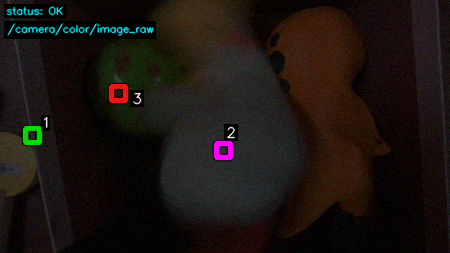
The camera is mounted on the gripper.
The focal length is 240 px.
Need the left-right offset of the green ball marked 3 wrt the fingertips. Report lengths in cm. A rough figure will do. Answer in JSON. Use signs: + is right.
{"right_cm": -6}
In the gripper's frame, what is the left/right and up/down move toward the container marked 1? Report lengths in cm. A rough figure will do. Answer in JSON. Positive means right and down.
{"right_cm": -9, "down_cm": -2}
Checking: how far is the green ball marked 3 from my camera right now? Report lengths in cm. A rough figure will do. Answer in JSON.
{"value_cm": 13}
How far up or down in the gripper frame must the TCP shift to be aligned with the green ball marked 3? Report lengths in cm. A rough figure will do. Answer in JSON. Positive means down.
{"down_cm": -3}
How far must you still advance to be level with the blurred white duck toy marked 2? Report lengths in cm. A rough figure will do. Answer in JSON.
{"value_cm": 3}
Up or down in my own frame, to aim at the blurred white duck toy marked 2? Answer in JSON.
{"value": "up"}
